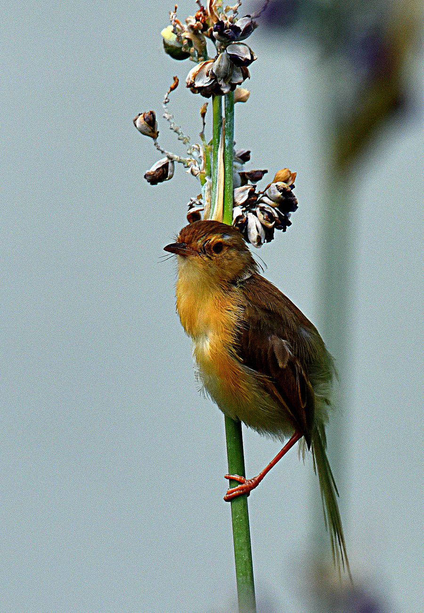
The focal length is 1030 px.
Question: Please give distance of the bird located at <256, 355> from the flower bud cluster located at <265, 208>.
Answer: Roughly 2 inches

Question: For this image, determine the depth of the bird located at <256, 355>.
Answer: Roughly 12 inches

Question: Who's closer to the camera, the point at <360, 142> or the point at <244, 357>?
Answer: The point at <360, 142>

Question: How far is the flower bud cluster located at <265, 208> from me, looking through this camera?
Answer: Roughly 11 inches

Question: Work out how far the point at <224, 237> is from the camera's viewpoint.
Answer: Roughly 12 inches

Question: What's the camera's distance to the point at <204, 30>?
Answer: Roughly 11 inches

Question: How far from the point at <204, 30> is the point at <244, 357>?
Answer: Roughly 4 inches

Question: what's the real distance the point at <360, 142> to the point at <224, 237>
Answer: Roughly 4 inches

